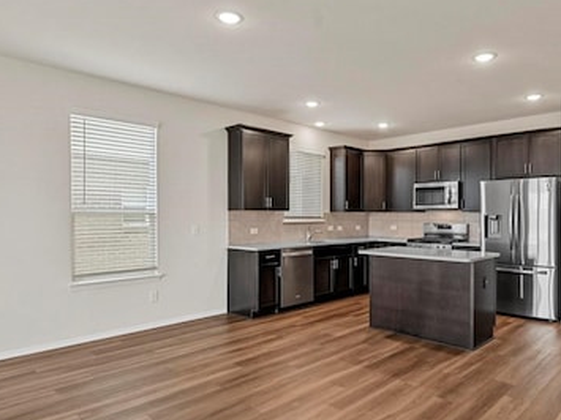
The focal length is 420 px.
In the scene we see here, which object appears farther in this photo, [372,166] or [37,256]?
[372,166]

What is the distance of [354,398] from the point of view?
303 centimetres

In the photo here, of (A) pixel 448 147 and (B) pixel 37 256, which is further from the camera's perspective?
(A) pixel 448 147

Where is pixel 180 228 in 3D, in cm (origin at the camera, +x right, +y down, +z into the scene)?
(-122, 23, 538)

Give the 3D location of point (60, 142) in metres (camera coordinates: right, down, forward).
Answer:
(-2.19, -0.68, 4.49)

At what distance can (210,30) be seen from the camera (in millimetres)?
3395

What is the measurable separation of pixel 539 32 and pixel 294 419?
343 centimetres

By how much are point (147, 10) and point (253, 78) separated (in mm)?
1581

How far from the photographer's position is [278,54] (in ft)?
12.6

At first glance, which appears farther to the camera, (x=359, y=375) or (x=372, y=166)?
(x=372, y=166)

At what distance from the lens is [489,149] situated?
6.01m

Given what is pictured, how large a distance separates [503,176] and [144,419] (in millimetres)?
5412

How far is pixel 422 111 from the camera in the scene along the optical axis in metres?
5.77

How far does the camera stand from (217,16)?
3149 mm

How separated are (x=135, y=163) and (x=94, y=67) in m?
1.12

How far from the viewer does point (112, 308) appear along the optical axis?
484 centimetres

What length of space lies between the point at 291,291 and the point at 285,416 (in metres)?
3.08

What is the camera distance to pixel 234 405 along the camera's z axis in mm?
3010

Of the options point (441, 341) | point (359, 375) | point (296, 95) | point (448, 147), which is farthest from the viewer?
point (448, 147)

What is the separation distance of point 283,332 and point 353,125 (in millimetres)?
3675

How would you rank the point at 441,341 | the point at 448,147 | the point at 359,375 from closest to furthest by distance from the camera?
the point at 359,375, the point at 441,341, the point at 448,147

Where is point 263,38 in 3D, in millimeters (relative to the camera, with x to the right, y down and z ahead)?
(-126, -1419, 3515)

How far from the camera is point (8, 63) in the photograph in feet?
13.8
